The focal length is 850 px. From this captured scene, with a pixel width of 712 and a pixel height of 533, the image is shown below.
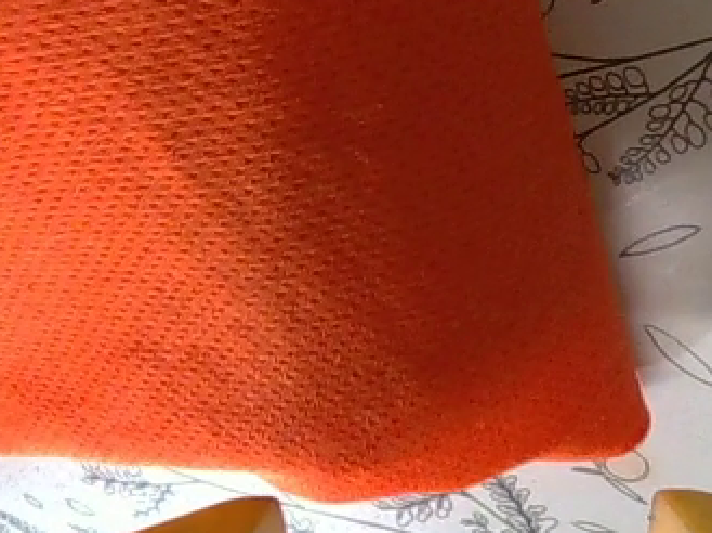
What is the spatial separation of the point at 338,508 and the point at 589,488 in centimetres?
4.8

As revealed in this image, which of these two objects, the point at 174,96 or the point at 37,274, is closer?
the point at 174,96

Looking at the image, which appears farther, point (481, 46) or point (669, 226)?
point (669, 226)

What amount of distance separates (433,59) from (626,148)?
33 millimetres

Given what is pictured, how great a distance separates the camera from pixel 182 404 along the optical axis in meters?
0.106

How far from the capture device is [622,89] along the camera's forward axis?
0.098 meters

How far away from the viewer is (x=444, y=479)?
107 mm

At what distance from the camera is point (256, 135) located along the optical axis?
82 millimetres

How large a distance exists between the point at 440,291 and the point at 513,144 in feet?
0.058

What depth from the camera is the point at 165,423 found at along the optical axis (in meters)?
0.109

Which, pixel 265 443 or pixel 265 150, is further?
pixel 265 443

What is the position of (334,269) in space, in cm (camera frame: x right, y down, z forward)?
(-0.2, 0.0, 8.9)

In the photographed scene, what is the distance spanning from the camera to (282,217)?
0.086 meters

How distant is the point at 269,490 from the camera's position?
0.534ft

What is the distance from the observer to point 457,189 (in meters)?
0.088

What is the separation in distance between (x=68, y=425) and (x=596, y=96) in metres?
0.081

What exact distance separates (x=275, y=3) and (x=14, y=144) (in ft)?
0.107

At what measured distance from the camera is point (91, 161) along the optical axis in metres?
0.088

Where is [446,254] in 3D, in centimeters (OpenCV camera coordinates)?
(1.0, -0.1, 9.0)

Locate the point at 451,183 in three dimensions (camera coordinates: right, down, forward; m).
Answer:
(0.010, -0.009, 0.087)

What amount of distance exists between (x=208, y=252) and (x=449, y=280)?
2.5cm
